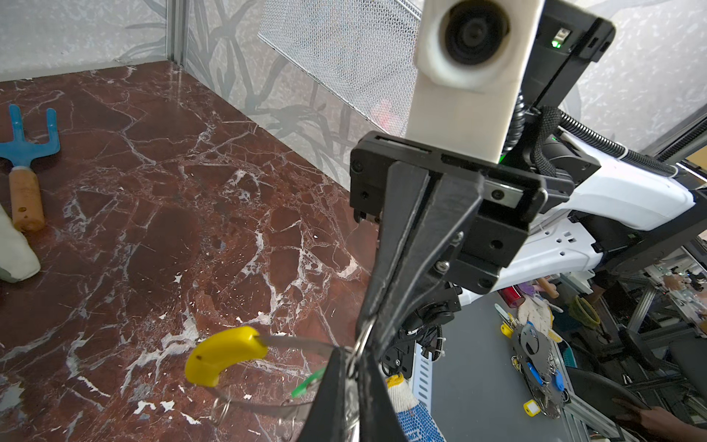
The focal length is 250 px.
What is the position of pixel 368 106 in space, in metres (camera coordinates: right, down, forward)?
(0.033, -0.223, 0.521)

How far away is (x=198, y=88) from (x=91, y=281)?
1.597ft

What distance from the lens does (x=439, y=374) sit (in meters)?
0.47

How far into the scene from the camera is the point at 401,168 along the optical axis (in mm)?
123

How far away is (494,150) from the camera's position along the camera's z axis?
0.391 ft

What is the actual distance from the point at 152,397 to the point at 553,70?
44.4 cm

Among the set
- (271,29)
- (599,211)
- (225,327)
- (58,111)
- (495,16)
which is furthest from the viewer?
(271,29)

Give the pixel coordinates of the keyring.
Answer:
[225, 357]

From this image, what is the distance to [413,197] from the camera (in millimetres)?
115

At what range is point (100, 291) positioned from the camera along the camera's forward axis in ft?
0.97

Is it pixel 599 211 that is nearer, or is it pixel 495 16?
pixel 495 16

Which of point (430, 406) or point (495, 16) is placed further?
point (430, 406)

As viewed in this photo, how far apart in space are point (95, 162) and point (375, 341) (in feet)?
1.68

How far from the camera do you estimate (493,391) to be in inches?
19.93

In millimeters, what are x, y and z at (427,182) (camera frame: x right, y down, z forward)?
(36, -17, 119)

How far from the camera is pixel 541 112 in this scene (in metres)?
0.18

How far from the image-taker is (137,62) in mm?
564

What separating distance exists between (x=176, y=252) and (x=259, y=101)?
0.47 m
